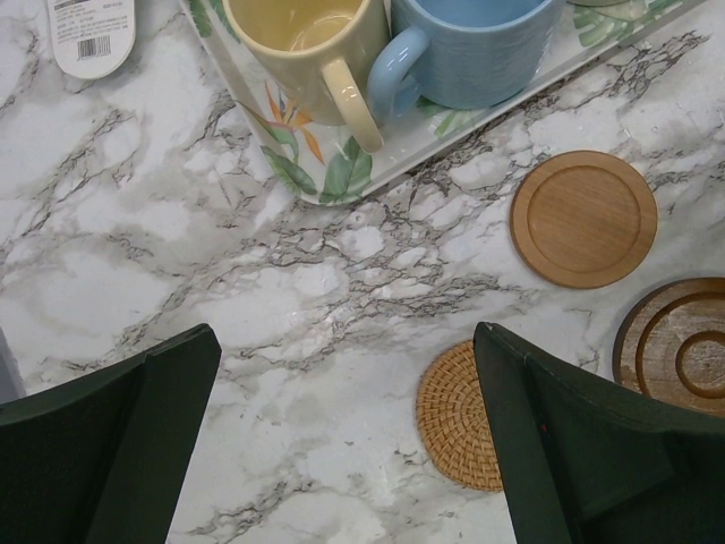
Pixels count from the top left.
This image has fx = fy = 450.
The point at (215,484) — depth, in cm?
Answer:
31.8 cm
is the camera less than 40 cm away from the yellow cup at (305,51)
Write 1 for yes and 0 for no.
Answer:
1
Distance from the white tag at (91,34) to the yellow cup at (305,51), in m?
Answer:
0.217 m
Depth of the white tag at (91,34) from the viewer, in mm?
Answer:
327 mm
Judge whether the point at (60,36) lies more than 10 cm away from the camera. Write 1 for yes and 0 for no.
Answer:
1
